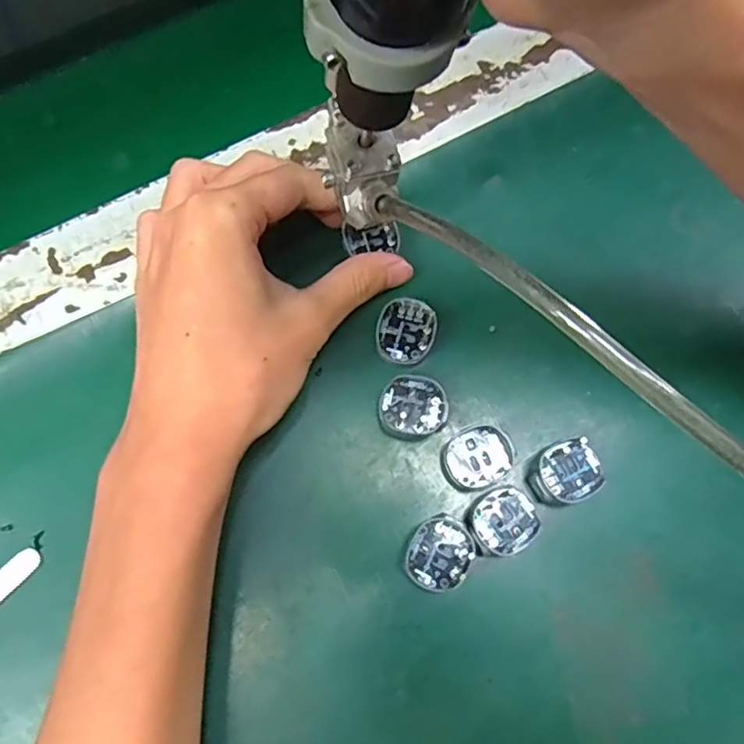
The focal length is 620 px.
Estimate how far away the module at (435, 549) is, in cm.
24.7
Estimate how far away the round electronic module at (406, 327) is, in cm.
27.1
